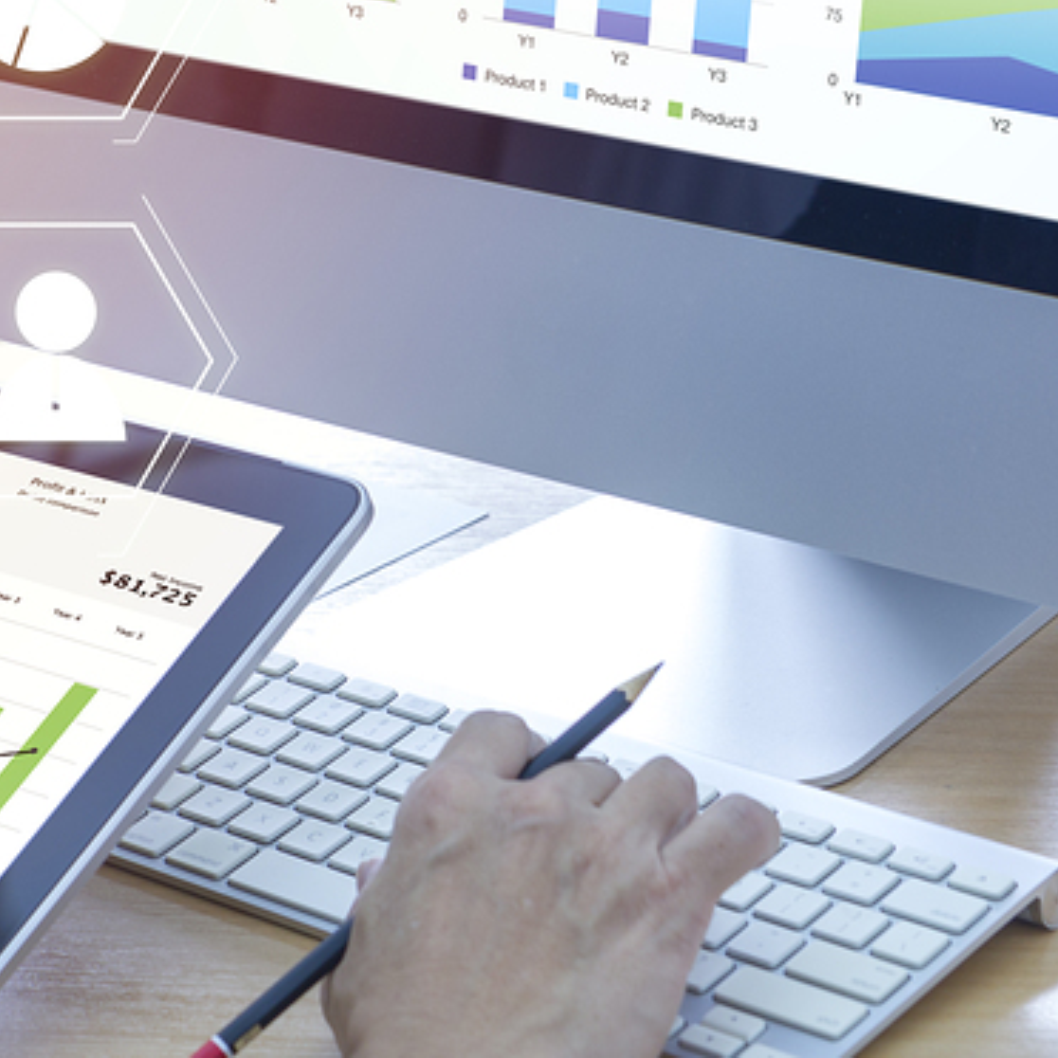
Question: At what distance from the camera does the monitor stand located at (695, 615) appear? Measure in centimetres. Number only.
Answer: 95.9

